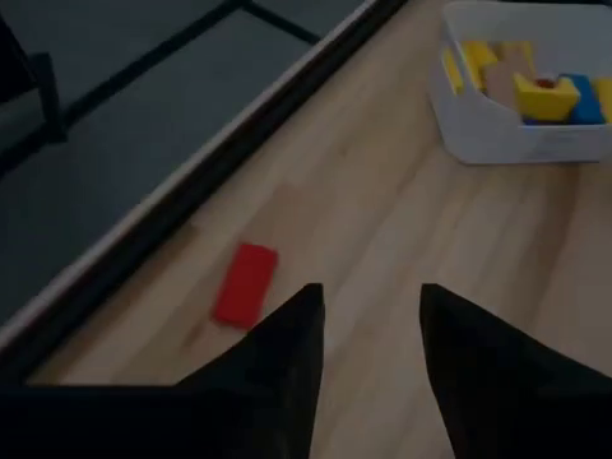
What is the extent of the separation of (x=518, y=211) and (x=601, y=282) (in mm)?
90

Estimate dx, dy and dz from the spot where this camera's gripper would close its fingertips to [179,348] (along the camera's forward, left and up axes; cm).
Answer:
(18.3, 10.6, -6.2)

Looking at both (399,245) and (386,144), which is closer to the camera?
(399,245)

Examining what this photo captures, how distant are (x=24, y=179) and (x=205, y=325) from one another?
54.27 inches

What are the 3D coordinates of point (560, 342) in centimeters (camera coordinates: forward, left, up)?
(30.4, -19.8, -8.8)

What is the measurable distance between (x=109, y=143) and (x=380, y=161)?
4.396 feet

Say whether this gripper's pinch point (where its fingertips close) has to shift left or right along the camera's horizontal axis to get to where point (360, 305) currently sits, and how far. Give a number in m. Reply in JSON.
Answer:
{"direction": "right", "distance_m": 0.023}

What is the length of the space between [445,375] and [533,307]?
0.918ft

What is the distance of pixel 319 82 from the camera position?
1.388ft

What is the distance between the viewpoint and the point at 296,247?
33.4 centimetres

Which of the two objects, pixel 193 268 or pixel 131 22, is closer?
pixel 193 268

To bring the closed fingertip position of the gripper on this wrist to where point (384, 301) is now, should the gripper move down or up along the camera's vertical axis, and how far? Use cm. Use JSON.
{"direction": "down", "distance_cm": 3.5}

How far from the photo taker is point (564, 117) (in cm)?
37.3

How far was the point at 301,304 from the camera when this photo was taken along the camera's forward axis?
91 mm

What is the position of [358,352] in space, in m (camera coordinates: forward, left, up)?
(0.294, -0.038, -0.089)

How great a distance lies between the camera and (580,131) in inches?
13.69

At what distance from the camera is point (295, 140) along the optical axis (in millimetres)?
390

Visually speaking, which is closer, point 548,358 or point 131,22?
point 548,358

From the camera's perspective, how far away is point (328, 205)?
1.167 ft

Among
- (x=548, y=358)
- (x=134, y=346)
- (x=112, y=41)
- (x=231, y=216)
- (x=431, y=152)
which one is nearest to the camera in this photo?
(x=548, y=358)

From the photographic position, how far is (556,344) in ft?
0.993

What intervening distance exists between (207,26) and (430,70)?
5.513 ft

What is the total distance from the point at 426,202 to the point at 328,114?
0.435 ft

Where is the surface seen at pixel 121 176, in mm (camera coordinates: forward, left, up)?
(1405, 604, 174)

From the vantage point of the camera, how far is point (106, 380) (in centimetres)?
27.9

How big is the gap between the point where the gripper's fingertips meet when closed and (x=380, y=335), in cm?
20.5

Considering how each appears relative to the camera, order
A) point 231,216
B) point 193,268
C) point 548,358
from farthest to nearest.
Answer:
point 231,216 → point 193,268 → point 548,358
